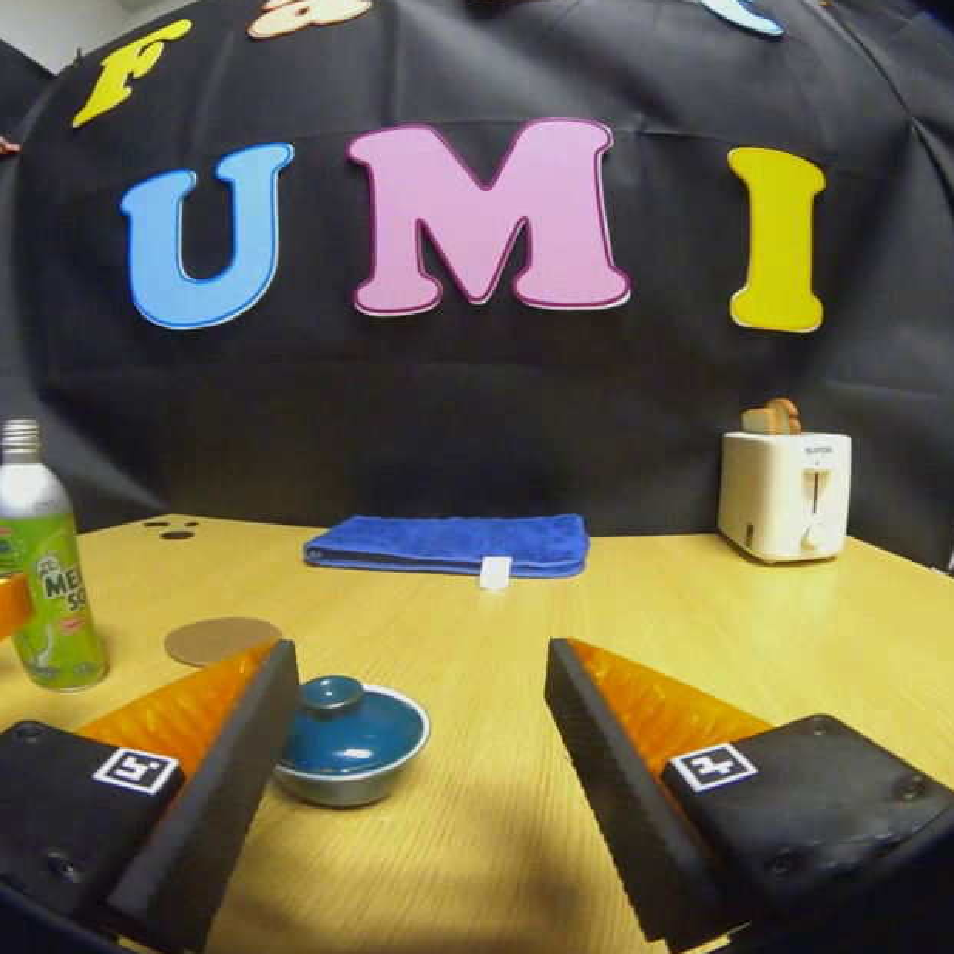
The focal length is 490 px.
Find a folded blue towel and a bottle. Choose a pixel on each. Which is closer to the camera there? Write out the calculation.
Folded blue towel: at (449, 544), depth ≈ 60.4 cm
Bottle: at (45, 581), depth ≈ 21.1 cm
Compare the depths: 21.1 < 60.4
Answer: bottle
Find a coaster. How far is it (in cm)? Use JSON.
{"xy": [221, 639], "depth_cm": 34.4}
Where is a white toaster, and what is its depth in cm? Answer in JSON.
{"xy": [786, 491], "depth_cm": 43.5}
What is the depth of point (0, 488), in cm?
20.8
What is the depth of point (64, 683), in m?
0.21
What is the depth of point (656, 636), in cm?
33.5
